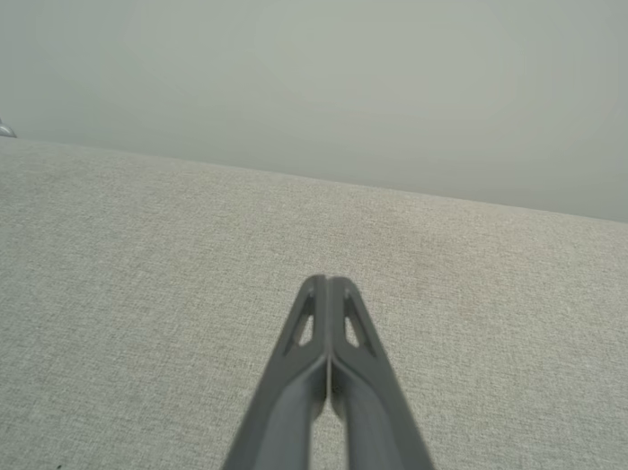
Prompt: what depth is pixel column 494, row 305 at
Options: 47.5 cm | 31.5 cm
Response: 31.5 cm

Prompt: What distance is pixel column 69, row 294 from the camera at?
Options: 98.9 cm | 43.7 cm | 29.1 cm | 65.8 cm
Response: 29.1 cm

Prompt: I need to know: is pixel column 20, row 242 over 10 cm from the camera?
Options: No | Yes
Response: Yes

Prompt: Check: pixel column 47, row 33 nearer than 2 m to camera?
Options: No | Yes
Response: Yes

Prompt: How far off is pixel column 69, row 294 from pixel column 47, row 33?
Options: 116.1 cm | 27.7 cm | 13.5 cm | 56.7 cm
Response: 56.7 cm

